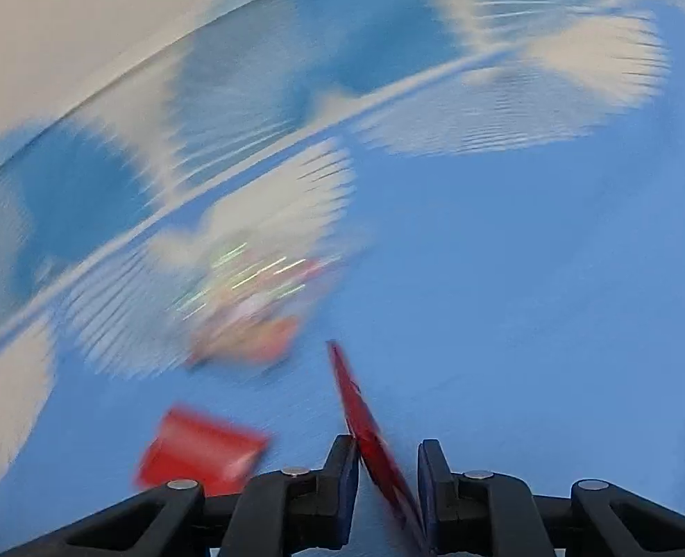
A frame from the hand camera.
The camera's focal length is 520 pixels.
Q1. Quick one: depth of the dark red packet at (377, 454)?
A1. 20.1 centimetres

Q2. How far does the dark red packet at (377, 454) sit from the surface at (32, 455)?
A2. 30.8 centimetres

Q3. Roughly how far is the tabletop at (672, 280) from the blue-and-white fan-patterned cloth at (603, 253) in the actual scene?
A3. 3.9 centimetres

Q4. Depth estimate for the tabletop at (672, 280), please.
A4. 20.1 centimetres

Q5. Tell me how far into the scene the surface at (185, 518) sits, measured from the camera.
A5. 7.8 centimetres

Q6. what is distance of the blue-and-white fan-patterned cloth at (603, 253) to the camera
A6. 23.0 centimetres

